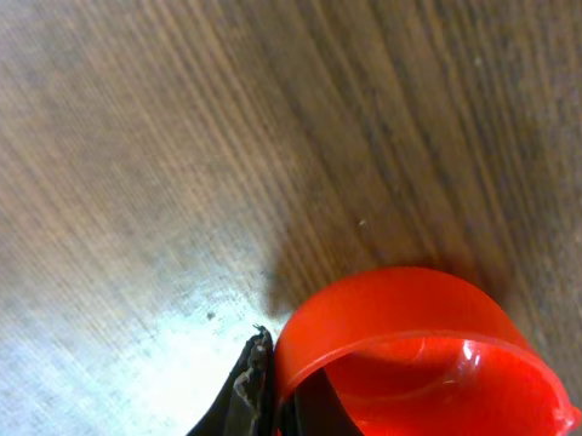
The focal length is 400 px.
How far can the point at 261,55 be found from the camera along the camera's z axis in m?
0.08

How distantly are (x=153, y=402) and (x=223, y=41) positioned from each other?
104 mm

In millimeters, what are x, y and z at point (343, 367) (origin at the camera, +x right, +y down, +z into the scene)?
(14, 39, 103)

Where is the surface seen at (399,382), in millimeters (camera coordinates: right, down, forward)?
(29, 44, 105)

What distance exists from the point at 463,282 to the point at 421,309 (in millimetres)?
19

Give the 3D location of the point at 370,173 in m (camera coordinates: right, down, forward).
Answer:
(0.017, -0.010, 0.086)

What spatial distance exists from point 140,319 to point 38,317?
0.03 metres

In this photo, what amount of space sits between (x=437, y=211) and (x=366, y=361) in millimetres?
43

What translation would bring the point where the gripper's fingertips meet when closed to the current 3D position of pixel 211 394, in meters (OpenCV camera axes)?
(-0.022, 0.018, 0.021)

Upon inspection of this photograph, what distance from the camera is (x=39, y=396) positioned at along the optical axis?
120 mm

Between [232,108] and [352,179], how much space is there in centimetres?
3.0

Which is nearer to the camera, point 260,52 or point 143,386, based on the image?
point 260,52

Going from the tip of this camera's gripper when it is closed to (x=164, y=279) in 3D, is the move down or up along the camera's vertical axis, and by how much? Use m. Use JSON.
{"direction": "up", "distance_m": 0.018}

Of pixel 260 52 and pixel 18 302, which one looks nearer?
pixel 260 52

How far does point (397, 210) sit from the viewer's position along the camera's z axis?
0.293ft

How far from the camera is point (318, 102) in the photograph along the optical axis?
0.08m

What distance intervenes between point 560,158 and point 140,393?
4.97 inches

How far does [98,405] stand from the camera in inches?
4.75

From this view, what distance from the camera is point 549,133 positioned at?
0.08 m

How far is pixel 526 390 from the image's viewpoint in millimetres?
88

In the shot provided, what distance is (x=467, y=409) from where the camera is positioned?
9.9cm

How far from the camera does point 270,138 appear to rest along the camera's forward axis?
8.4cm

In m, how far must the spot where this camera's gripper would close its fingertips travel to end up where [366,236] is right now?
0.04

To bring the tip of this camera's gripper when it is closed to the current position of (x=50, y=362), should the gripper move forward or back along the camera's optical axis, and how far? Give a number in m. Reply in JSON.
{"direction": "forward", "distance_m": 0.019}

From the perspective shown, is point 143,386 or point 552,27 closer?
point 552,27
